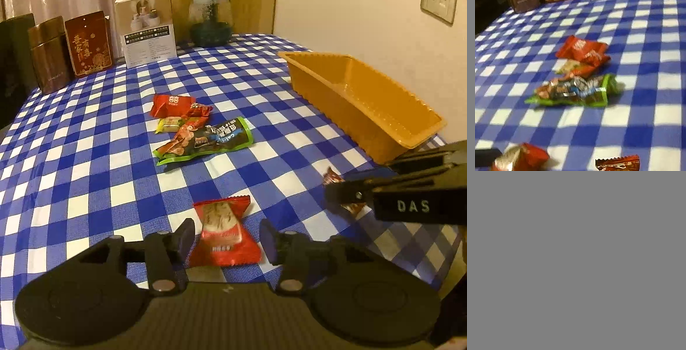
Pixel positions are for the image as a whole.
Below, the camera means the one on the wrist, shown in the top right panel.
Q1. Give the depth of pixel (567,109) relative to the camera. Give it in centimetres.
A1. I'd estimate 28.1cm.

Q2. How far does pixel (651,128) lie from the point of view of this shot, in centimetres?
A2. Depth: 21.7cm.

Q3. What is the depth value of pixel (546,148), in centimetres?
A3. Maybe 24.3cm.

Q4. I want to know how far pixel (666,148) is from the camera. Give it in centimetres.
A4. Approximately 19.4cm.

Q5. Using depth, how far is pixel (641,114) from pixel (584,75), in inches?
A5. I get 4.1in.

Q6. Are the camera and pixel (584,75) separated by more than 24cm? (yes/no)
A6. yes

